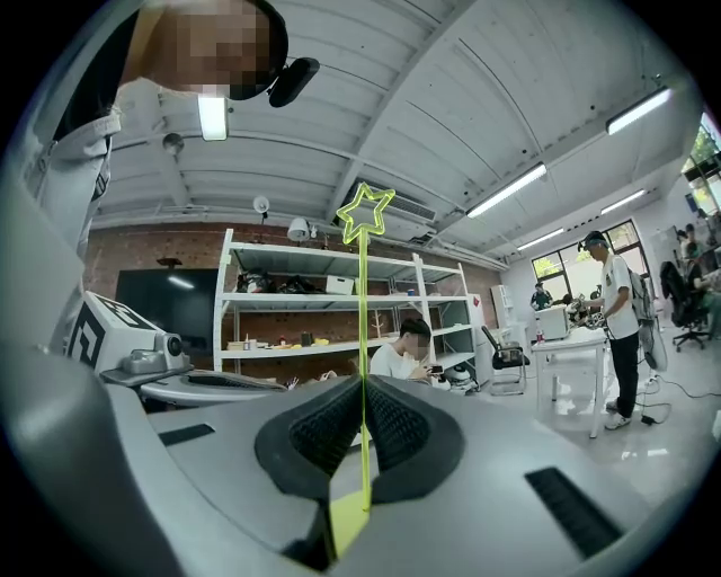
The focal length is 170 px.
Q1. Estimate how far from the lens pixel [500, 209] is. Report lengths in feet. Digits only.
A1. 8.5

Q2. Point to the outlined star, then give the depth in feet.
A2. [367, 212], 7.1 feet

